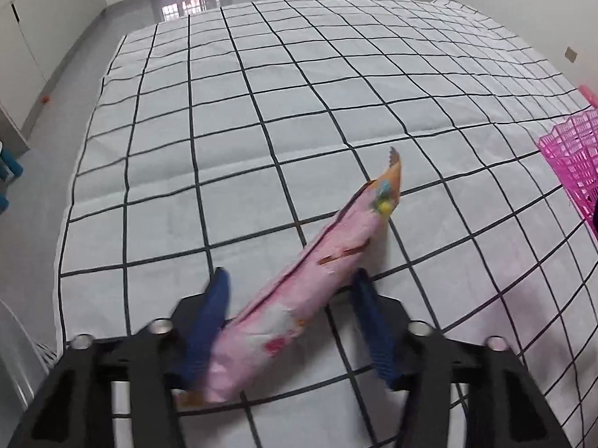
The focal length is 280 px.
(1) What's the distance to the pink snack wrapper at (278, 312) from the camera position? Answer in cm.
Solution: 8.1
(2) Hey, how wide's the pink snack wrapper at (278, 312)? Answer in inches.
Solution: 0.7
